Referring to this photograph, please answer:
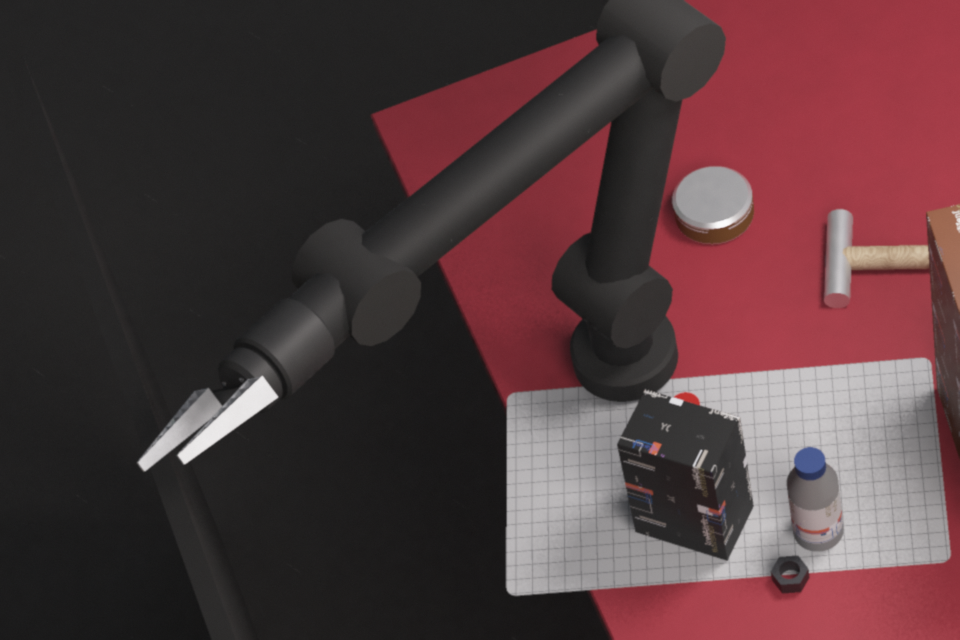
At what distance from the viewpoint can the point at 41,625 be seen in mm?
3851

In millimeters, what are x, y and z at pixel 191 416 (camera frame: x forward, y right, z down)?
(2775, -264, 88)

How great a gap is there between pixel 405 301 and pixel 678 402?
28.9cm

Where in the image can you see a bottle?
[814,501]

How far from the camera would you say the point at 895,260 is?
3.146 metres

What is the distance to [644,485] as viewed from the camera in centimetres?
293.5

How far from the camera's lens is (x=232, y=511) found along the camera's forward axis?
391.1cm

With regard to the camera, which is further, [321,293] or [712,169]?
[712,169]

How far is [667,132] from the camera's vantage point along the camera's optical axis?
2.897 metres

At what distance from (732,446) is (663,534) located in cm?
14.9

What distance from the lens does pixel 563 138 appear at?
282.6 cm

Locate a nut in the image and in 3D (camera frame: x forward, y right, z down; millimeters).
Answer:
(786, 566), at (2959, 299, 241)

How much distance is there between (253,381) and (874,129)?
887mm

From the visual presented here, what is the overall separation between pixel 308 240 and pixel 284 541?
1.103 meters

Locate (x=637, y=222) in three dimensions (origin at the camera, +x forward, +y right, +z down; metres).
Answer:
(2.958, 0.154, -0.095)

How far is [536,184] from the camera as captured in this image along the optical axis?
3310 millimetres

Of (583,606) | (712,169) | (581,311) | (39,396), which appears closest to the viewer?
(581,311)

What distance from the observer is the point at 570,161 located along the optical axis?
3.322m
